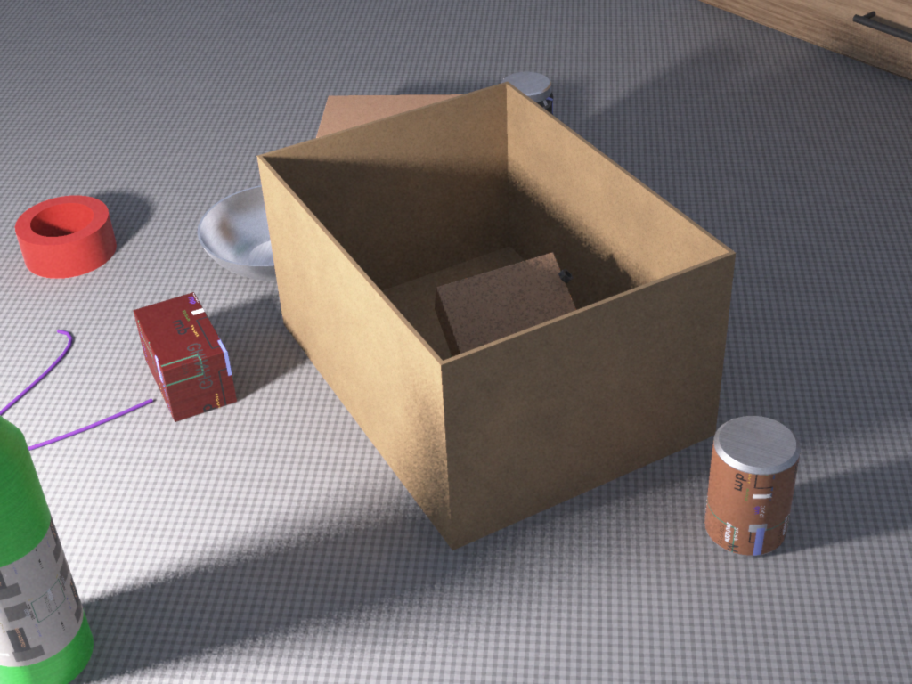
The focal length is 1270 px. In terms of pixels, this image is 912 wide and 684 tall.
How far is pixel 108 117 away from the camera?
186.2 cm

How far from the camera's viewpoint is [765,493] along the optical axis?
3.591 feet

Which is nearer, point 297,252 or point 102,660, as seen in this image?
point 102,660

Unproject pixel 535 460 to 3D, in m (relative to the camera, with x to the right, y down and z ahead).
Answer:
(0.072, 0.108, 1.158)

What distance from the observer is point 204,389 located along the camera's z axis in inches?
51.87

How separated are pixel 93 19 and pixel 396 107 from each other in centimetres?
73.0

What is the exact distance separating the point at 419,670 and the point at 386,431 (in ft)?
0.830

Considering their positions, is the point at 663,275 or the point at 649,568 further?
the point at 663,275

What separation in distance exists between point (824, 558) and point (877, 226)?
1.843 feet

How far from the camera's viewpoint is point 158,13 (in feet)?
7.037

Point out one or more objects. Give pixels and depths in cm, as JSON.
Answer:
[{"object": "can", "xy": [751, 484], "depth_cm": 109.0}, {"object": "box", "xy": [185, 356], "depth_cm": 129.8}]

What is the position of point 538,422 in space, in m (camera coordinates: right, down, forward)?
(0.073, 0.072, 1.131)

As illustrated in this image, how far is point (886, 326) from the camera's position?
1400 mm

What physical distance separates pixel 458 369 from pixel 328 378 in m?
0.341

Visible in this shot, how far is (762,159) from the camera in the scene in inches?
66.48

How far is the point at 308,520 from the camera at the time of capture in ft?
3.958

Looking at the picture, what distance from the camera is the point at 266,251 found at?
1.561 meters

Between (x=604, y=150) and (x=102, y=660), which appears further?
(x=604, y=150)
